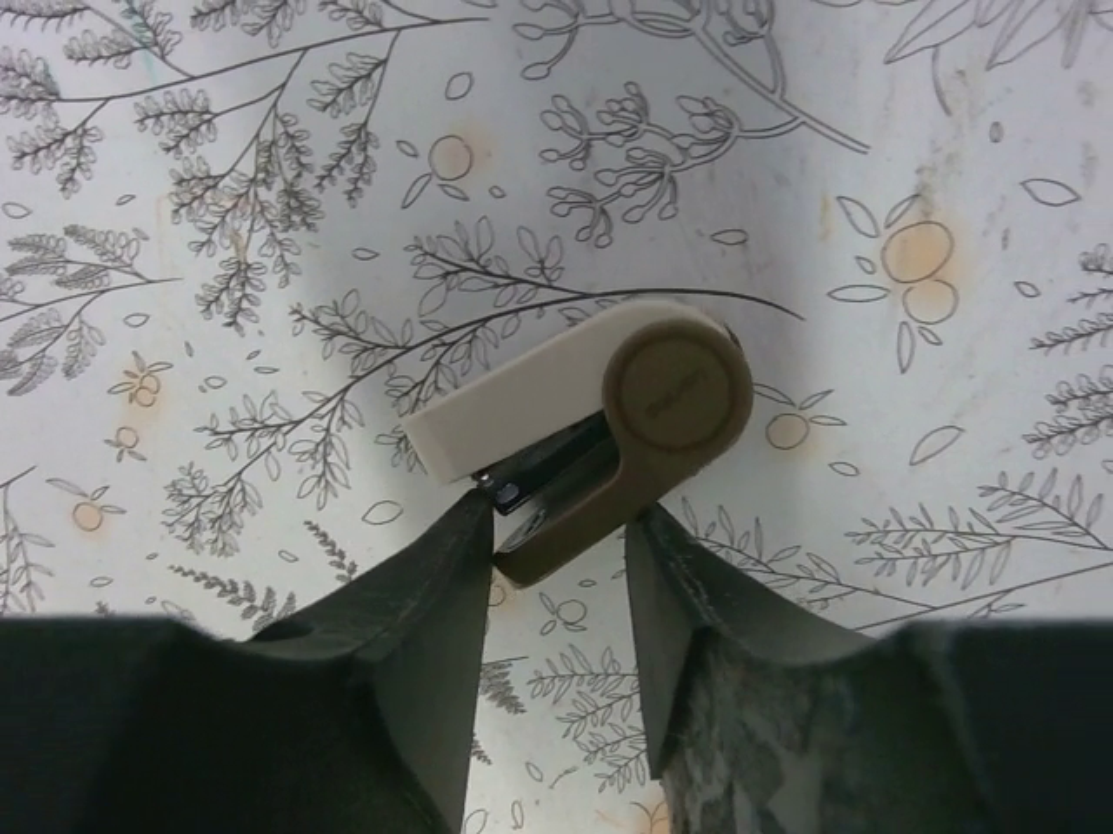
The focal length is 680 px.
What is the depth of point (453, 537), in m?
0.11
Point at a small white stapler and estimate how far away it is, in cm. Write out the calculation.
Position in the image: (613, 412)
Edge pixels: (541, 345), (648, 504)
Apparent span = √((648 - 541)² + (504 - 345)²) = 192 px
Actual span ≈ 3.6 cm
Distance from the camera = focal length · actual span / apparent span = 680 · 3.6 / 192 = 12.8 cm
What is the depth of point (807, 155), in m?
0.13
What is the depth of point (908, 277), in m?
0.13
